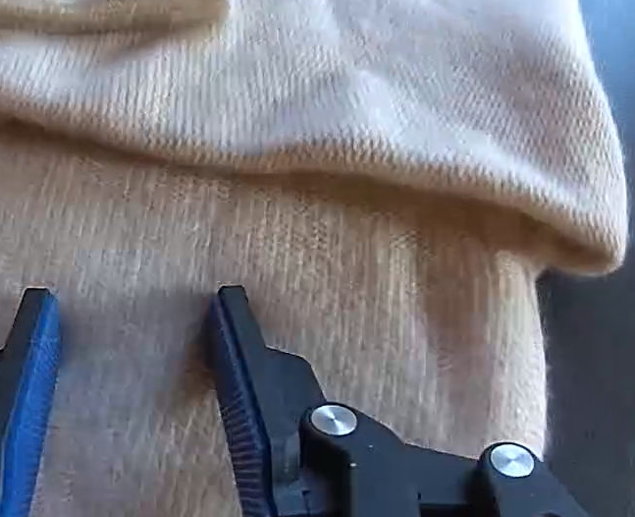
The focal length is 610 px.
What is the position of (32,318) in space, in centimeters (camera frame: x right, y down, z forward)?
(-5.2, 1.3, 10.4)

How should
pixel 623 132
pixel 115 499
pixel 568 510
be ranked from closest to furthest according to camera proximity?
pixel 568 510 → pixel 115 499 → pixel 623 132

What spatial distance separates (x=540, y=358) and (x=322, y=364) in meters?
0.050

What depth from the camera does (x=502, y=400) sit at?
0.403 feet

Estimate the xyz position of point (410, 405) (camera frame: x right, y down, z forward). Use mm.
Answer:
(20, 30, 123)

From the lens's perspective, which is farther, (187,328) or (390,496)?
(187,328)

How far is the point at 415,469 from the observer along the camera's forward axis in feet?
0.287

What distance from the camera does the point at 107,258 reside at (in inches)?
5.05

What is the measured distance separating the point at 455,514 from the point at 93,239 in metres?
0.096

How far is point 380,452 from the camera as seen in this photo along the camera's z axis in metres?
0.085

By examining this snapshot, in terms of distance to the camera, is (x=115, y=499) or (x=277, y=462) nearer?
(x=277, y=462)

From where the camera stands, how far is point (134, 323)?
0.124 m

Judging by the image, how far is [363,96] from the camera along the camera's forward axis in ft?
0.465

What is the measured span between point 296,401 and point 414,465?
0.071 feet

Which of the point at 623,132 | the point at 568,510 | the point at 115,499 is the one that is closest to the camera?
the point at 568,510

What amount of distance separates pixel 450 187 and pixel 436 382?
42 millimetres

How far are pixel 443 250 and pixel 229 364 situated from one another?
2.25 inches

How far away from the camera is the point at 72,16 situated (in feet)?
0.464

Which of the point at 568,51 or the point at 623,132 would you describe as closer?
the point at 568,51

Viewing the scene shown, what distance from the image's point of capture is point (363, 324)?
0.422 ft

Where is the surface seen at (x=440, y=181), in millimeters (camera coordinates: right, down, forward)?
(28, -16, 132)

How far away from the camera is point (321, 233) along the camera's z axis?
13.6cm

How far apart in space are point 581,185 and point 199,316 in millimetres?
93
